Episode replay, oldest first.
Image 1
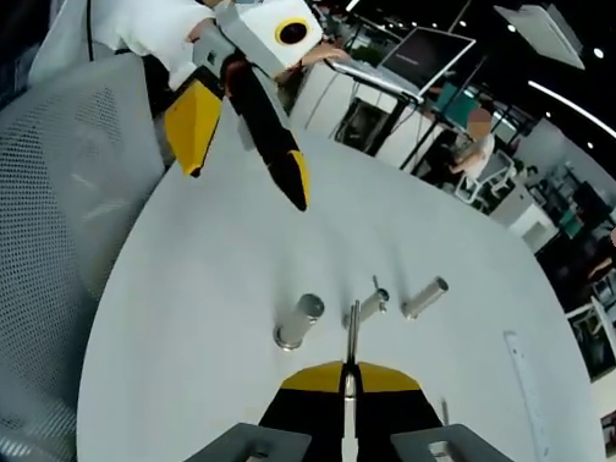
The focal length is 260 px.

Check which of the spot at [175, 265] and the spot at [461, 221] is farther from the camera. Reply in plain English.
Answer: The spot at [461, 221] sits farther back.
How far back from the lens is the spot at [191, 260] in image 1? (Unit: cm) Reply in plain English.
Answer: It's 23.6 cm away.
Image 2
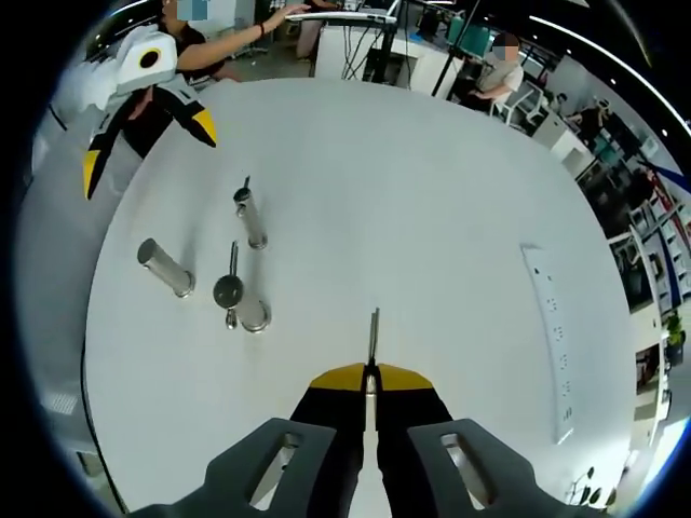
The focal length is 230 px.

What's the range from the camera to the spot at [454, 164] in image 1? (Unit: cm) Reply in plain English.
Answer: Around 178.4 cm.
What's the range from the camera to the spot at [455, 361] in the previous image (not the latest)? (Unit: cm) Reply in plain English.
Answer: Estimated at 26.3 cm.
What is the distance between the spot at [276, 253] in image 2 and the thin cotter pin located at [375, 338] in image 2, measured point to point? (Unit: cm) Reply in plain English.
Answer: Just about 11.1 cm.
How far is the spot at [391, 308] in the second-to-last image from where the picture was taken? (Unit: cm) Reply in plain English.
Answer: Its depth is about 29.0 cm.
